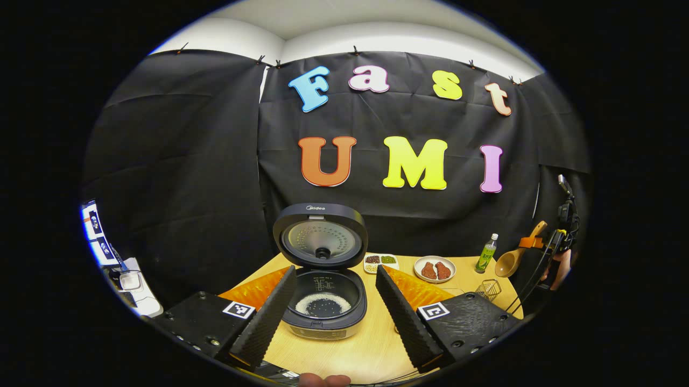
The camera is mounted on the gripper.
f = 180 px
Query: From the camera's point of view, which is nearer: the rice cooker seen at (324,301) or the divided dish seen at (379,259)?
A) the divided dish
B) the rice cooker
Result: B
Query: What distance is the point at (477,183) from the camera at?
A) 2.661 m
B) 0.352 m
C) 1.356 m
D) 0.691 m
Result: D
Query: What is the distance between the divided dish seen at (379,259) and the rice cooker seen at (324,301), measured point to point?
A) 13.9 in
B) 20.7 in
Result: A
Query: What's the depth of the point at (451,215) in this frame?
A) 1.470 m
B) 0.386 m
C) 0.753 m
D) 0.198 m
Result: C
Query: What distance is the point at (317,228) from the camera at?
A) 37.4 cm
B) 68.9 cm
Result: A
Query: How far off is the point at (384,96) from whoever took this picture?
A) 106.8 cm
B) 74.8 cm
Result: B
